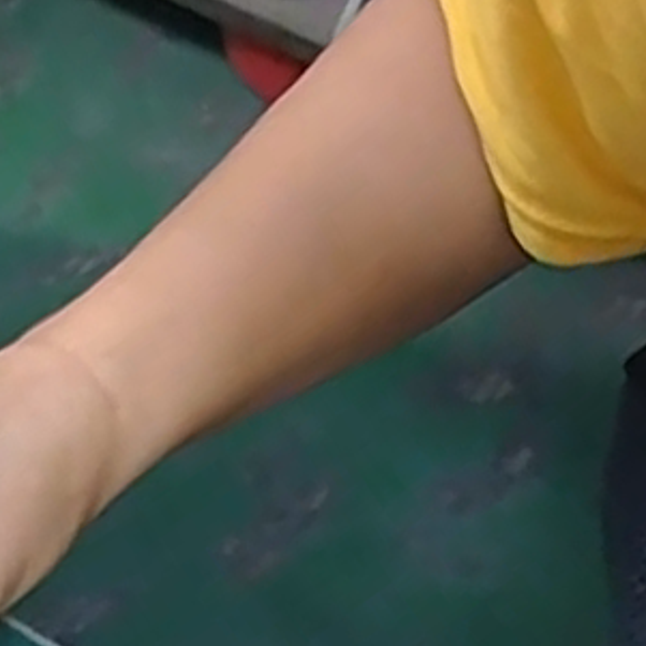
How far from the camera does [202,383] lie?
0.321 metres

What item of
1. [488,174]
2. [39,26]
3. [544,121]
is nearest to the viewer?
[544,121]

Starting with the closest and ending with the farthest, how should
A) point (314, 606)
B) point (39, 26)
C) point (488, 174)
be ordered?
point (488, 174), point (314, 606), point (39, 26)

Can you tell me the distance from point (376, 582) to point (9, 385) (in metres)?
0.848

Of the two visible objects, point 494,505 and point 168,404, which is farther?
point 494,505

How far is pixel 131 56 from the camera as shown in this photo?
146.3 centimetres

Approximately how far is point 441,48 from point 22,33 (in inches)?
48.98

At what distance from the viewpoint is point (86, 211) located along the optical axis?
136.4 centimetres

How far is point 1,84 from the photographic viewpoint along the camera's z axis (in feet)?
4.732

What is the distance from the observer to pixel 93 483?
297 millimetres

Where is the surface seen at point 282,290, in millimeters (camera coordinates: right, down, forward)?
(-11, -8, 331)

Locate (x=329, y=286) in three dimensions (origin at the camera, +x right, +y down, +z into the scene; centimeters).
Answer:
(0.1, -0.9, 33.6)

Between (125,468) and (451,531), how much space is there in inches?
34.02

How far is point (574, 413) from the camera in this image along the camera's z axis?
1.190m

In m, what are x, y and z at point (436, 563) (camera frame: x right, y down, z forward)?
(0.099, 0.211, 1.126)

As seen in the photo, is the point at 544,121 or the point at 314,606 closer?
the point at 544,121

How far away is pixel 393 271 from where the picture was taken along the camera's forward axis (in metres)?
0.347

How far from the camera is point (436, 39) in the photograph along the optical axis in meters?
0.351

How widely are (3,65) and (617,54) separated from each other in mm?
1290

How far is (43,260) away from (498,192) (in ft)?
3.445

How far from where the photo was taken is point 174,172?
141.9 centimetres

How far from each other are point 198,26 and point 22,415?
1.245m
